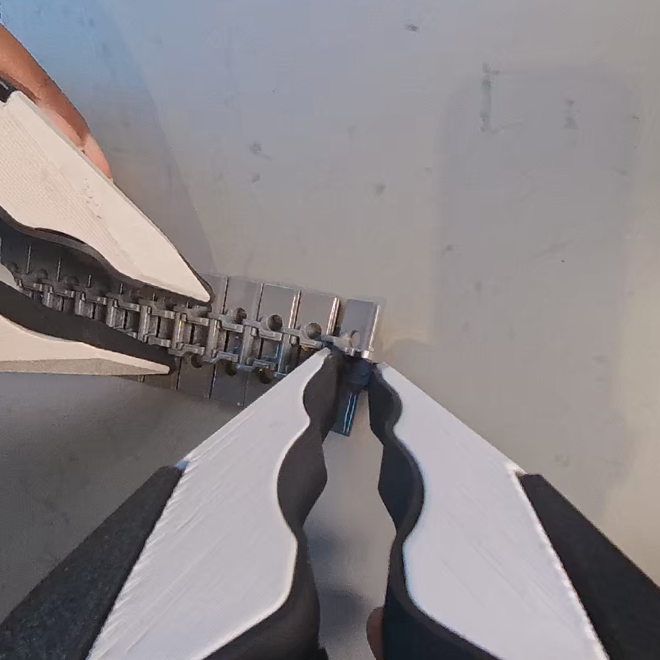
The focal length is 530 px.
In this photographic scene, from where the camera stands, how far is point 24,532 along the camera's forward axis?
19.0 centimetres

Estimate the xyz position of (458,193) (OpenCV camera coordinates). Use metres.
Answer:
(0.036, -0.036, 0.154)

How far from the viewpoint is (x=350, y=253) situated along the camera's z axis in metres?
0.162

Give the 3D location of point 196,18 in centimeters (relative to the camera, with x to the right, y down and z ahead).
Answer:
(-3.9, -9.0, 17.8)

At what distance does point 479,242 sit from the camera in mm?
151

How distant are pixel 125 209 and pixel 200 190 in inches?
1.38

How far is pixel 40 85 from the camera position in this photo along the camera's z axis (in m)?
0.151

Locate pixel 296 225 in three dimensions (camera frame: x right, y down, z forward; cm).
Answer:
(-0.9, -2.9, 16.7)

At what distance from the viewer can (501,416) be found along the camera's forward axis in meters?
0.147

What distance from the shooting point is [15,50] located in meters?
0.149

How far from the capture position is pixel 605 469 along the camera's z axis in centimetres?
13.8

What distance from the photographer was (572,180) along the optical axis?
146mm

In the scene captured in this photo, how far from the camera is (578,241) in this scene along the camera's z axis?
0.144 meters
